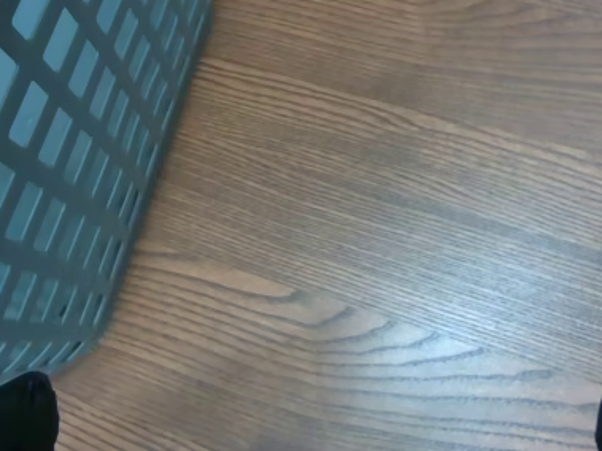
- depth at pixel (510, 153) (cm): 38.2
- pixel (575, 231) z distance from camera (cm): 36.2
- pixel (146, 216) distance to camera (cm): 39.6
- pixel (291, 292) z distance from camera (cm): 37.0
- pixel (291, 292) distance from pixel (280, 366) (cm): 5.1
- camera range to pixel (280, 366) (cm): 35.7
